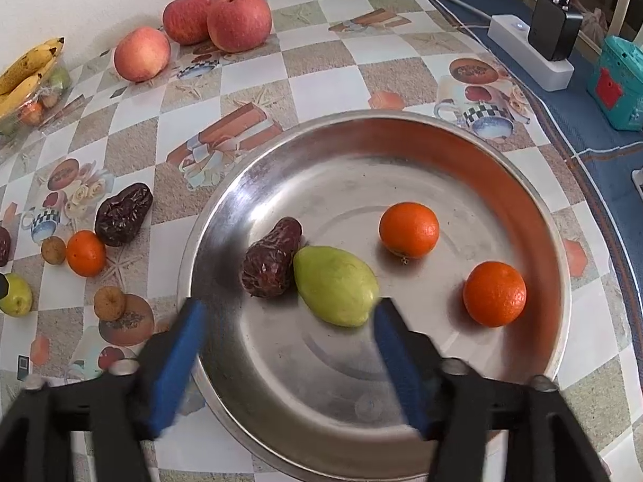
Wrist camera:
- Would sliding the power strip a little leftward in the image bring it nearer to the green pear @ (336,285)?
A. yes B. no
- A
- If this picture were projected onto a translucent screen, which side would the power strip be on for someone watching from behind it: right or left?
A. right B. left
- B
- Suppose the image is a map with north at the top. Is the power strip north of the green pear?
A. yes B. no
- A
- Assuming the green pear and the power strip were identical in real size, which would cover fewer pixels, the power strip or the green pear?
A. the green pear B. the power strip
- B
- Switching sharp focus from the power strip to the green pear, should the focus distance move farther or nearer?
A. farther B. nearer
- B
